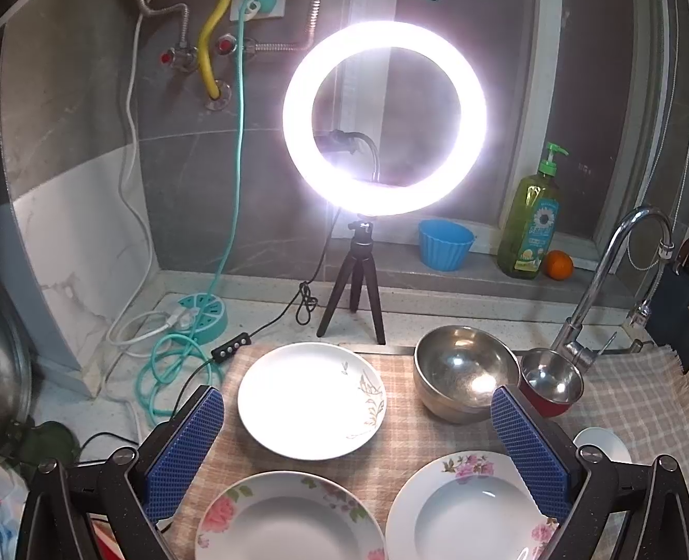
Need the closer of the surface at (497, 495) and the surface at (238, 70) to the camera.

The surface at (497, 495)

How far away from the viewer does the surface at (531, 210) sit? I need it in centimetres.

51.1cm

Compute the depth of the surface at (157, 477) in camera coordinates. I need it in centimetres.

6.1cm

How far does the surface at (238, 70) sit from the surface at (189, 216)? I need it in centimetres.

30.7cm

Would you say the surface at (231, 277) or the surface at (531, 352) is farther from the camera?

The surface at (231, 277)

